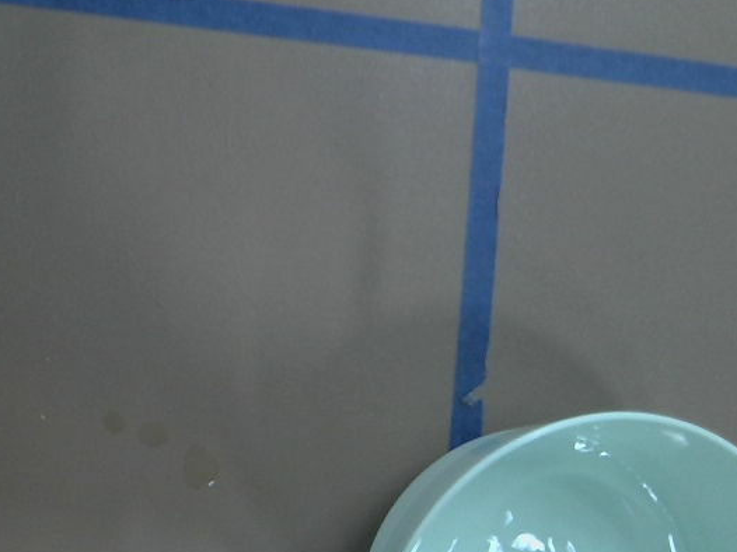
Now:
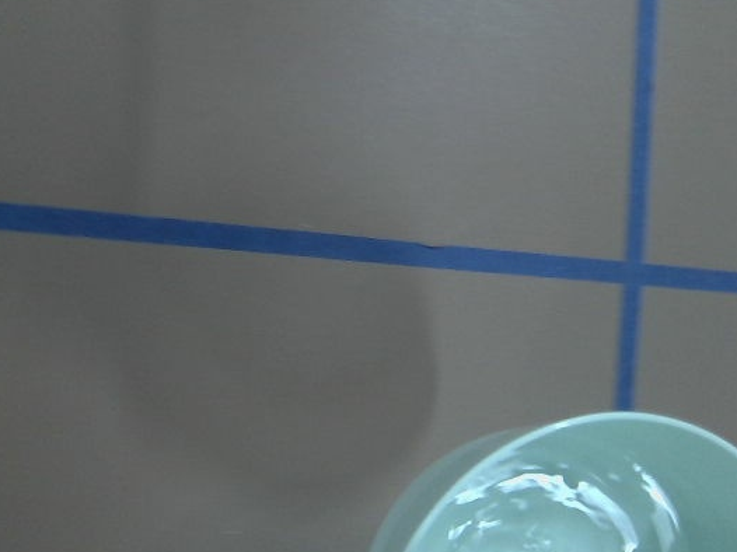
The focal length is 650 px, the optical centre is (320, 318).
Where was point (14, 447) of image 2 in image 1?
out of view
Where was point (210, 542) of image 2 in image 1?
out of view
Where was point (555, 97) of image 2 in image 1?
out of view
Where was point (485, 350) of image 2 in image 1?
[142, 133]
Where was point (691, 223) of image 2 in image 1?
out of view
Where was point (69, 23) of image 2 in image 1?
out of view
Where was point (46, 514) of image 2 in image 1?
out of view
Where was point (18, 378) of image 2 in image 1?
out of view
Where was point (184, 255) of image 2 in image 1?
out of view
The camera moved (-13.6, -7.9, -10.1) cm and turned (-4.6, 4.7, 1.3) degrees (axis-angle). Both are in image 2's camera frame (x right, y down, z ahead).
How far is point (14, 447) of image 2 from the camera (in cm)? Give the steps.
In image 1: out of view, so can't triangulate
Depth by eye ≈ 24.4 cm
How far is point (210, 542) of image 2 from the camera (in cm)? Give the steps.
In image 1: out of view, so can't triangulate
Depth by eye ≈ 26.0 cm
